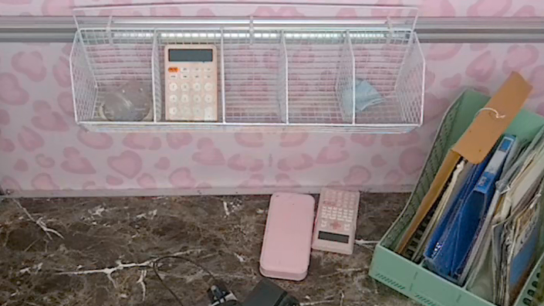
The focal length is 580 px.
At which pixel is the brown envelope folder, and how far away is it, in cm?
(512, 96), 92.0 cm
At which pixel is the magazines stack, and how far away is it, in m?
(522, 188), 0.885 m
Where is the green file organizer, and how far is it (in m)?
(498, 231), 0.875 m
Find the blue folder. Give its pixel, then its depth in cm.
(454, 236), 99.9 cm
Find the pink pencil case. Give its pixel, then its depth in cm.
(288, 232), 114.1 cm
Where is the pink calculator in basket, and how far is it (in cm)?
(190, 73), 96.0 cm
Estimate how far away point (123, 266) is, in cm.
111.6
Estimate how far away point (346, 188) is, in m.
1.255
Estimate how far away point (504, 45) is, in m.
1.019
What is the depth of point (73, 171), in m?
1.228
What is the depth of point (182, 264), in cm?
111.8
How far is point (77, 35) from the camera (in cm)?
93.3
